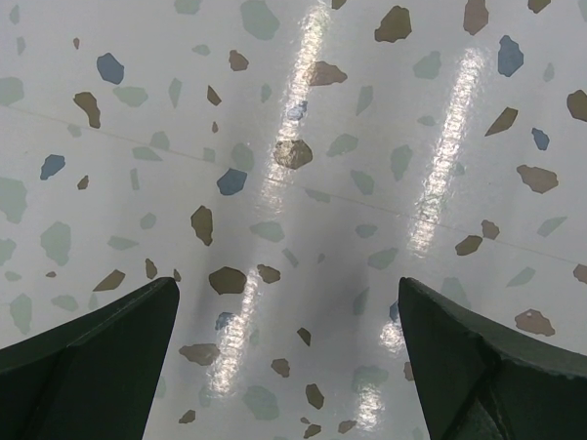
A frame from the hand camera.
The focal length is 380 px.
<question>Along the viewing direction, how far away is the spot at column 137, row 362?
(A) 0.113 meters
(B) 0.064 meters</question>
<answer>(A)</answer>
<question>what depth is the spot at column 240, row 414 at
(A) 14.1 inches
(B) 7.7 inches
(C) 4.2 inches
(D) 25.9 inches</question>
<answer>(B)</answer>
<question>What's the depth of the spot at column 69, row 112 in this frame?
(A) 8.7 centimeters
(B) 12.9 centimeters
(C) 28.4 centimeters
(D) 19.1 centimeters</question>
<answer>(D)</answer>
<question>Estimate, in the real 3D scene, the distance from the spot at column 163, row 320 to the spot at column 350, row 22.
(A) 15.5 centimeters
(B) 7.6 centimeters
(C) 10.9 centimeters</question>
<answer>(A)</answer>
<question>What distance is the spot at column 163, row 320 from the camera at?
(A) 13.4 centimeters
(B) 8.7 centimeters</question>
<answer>(A)</answer>
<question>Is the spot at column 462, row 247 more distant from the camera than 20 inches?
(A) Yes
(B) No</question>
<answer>(B)</answer>
